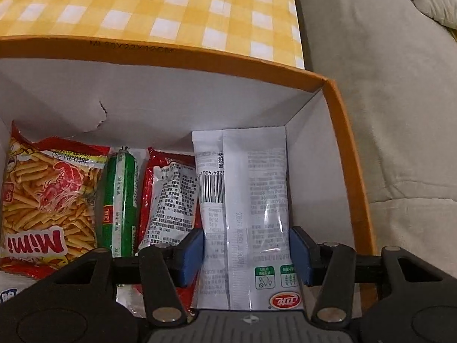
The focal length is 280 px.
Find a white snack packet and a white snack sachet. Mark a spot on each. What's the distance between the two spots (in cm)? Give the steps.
White snack packet: pixel (210, 292), depth ≈ 14.7 cm
White snack sachet: pixel (262, 280), depth ≈ 15.2 cm
Difference across the image ≈ 3.0 cm
Depth difference = 15.2 - 14.7 = 0.5 cm
Distance = √(difference across the image² + depth difference²) = √(3.0² + 0.5²) = 3.0 cm
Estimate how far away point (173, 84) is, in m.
0.140
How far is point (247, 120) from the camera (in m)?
0.179
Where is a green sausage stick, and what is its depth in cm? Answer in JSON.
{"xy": [118, 201], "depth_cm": 16.4}
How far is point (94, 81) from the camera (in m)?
0.126
